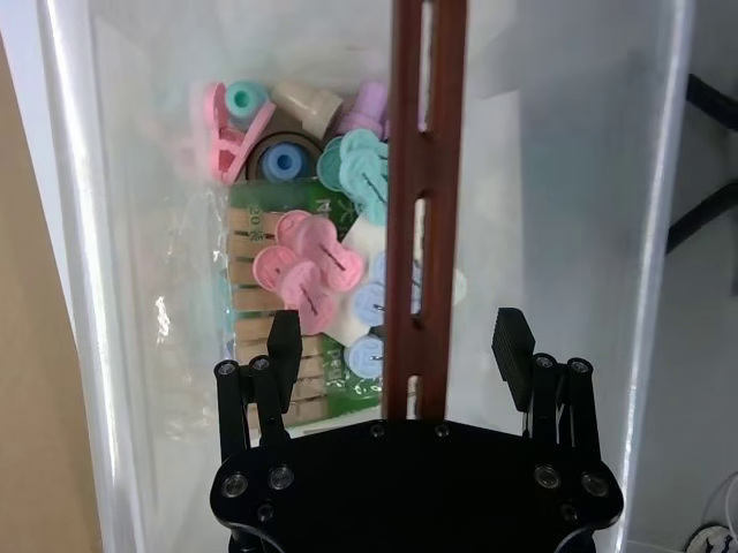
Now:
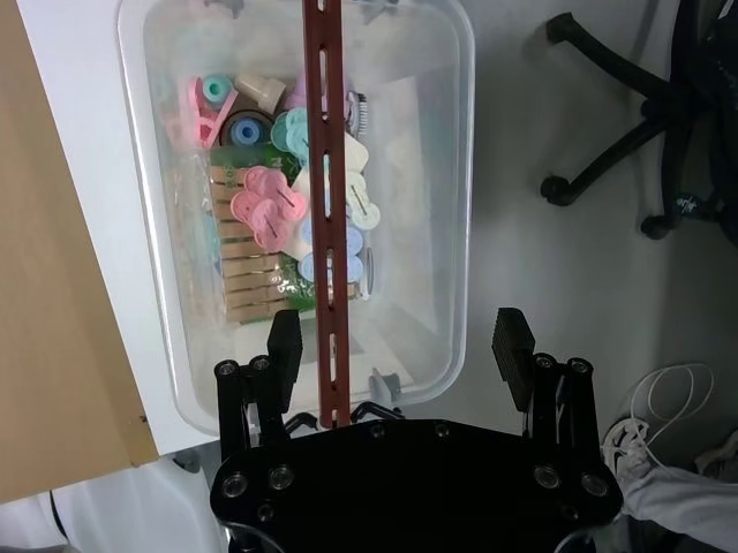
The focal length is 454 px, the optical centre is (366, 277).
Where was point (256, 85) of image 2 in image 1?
[301, 99]
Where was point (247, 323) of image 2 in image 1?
hidden
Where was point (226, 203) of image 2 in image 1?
[248, 261]
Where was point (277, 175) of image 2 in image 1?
[323, 224]
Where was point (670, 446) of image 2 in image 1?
out of view
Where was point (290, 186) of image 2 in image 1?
[340, 240]
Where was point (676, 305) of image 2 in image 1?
out of view
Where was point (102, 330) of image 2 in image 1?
[74, 419]
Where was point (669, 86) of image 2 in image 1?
out of view
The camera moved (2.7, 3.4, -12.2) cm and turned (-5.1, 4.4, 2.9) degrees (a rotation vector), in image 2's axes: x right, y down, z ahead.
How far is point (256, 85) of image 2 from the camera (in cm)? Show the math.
Same point in image 1: (301, 99)
Lens distortion: small
Corrected for the turn = (301, 99) rotated by (5.1, -4.4, -2.9) degrees = (251, 52)
Shift in y = 52 - 85 = -33 px
Pixels from centre = 52 - 277 = -225 px
Depth = (focal length · move down - pixels from centre · move ahead) / shift = (454 · 3.4 - (-225) · (-12.2)) / (-33) = (1543.6 - 2745) / (-33) = -1201.4 / (-33) = 36.4 cm
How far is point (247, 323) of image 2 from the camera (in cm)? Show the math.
Same point in image 1: hidden, so can't triangulate
Estimated depth ≈ 40.1 cm
